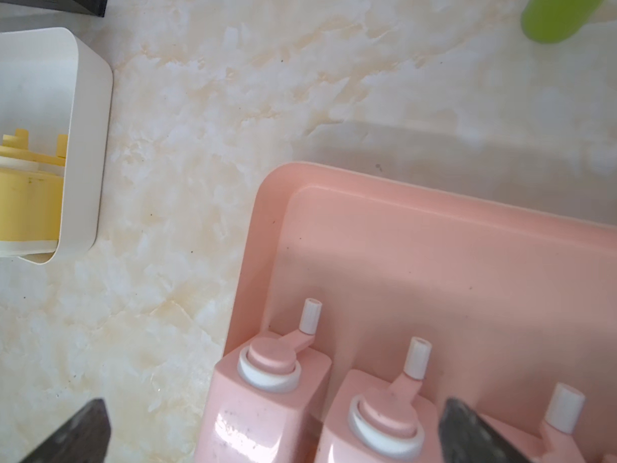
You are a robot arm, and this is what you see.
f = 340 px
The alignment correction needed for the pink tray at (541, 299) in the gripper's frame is 5.9 inches right and 1.1 inches down.
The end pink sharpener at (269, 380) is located 3.2 inches from the end effector's fingertips.
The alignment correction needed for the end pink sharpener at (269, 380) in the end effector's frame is 0.1 inches left and 2.1 inches down.
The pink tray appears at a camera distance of 7.5 inches.
